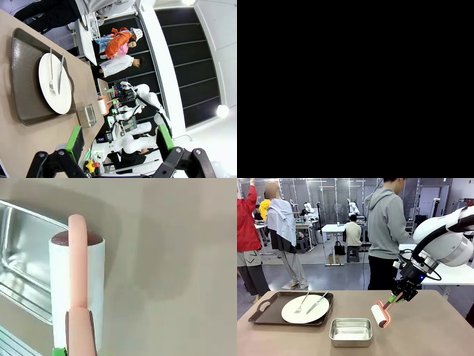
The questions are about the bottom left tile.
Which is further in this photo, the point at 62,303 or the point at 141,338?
the point at 141,338

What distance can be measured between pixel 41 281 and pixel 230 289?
0.843 ft

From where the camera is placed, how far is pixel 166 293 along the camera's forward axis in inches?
12.07

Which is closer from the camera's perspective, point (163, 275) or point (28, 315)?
point (163, 275)

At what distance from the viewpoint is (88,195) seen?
0.324 m

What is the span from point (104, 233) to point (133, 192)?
6.2 centimetres

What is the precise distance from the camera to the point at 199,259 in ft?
0.925

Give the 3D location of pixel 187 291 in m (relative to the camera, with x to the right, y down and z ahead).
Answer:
(0.076, 0.026, 0.296)

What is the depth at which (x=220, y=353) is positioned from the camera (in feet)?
0.953

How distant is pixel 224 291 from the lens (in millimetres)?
276

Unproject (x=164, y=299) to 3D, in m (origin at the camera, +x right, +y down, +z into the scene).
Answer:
(0.053, 0.036, 0.309)

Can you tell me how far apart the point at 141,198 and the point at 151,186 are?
0.018m

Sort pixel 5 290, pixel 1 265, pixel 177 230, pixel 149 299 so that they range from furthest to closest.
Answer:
pixel 1 265
pixel 5 290
pixel 149 299
pixel 177 230

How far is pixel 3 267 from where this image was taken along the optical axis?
40.3 cm

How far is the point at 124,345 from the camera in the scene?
34.6cm

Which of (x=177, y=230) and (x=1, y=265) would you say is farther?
(x=1, y=265)

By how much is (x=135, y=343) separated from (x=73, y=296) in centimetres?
19.2

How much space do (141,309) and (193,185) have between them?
15.5 cm

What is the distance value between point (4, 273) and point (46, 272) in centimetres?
7.2

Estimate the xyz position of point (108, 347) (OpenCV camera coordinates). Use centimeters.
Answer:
(-1.3, 10.9, 35.9)

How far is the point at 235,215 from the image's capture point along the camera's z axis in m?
0.255

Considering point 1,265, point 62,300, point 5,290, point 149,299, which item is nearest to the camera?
point 62,300

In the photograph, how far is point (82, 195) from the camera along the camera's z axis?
327mm
